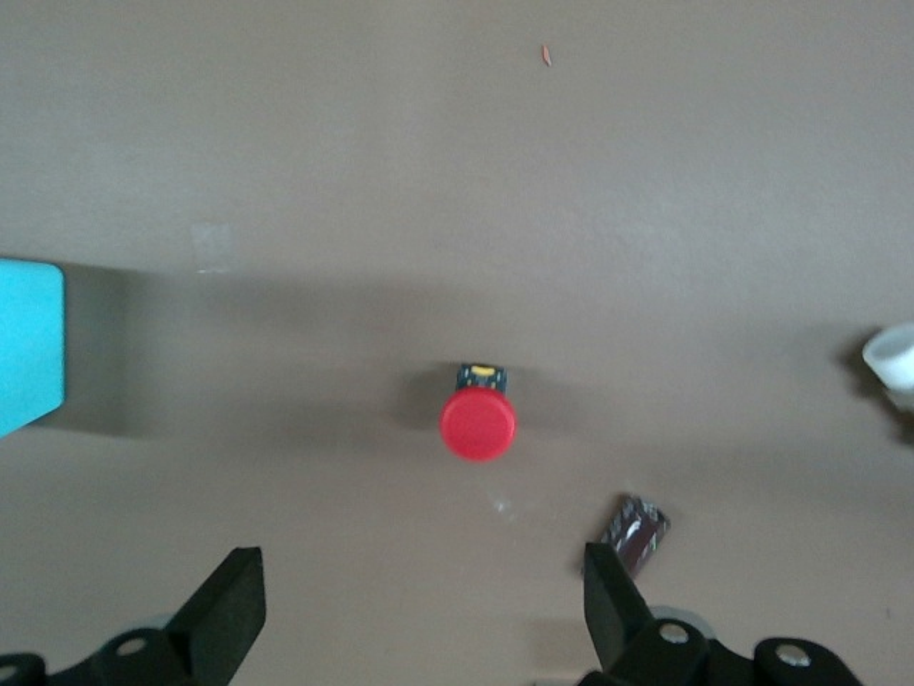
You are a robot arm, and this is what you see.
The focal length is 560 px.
* **in-plane offset from the gripper's centerline to the red button:** Right: 17 mm, then up: 15 mm
* **finger alignment to the cyan box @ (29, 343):** Left: 243 mm, then up: 51 mm
* **fingertips to the red button along approach axis:** 113 mm
